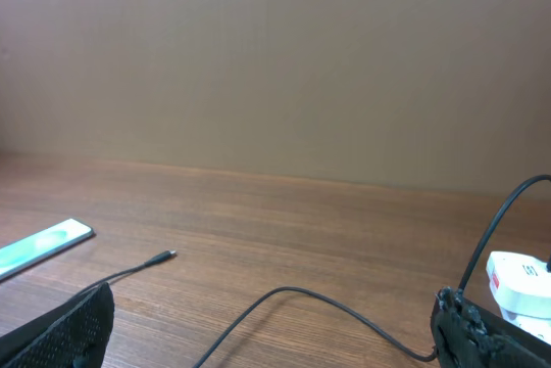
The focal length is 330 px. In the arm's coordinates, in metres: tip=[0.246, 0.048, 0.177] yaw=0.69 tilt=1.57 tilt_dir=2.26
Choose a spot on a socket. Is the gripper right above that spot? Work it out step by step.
Socket: at (542, 294)
Where the gripper would land: below the image
Gap right in the image ≈ 0.229 m
Gap up in the image ≈ 0.147 m
Image right, in the arm's axes = (cos(yaw), sin(yaw)) = (cos(0.69), sin(0.69)) = (0.771, 0.637)
Image up, in the arm's axes = (-sin(yaw), cos(yaw)) = (-0.637, 0.771)
Move = gap right · image right + gap up · image up = 0.229 · (0.771, 0.637) + 0.147 · (-0.637, 0.771) = (0.083, 0.259) m
New position = tip + move = (0.246, 0.048) + (0.083, 0.259) = (0.329, 0.307) m
Length of the move = √(0.083² + 0.259²) = 0.272 m
Lined up (within 0.02 m)? 0.272 ≥ 0.02, so no
